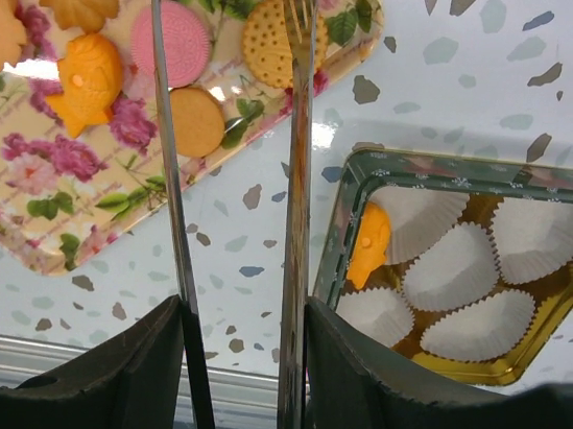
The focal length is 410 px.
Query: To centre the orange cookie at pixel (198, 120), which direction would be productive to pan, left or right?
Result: Left.
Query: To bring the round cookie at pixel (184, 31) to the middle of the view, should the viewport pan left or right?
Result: Left.
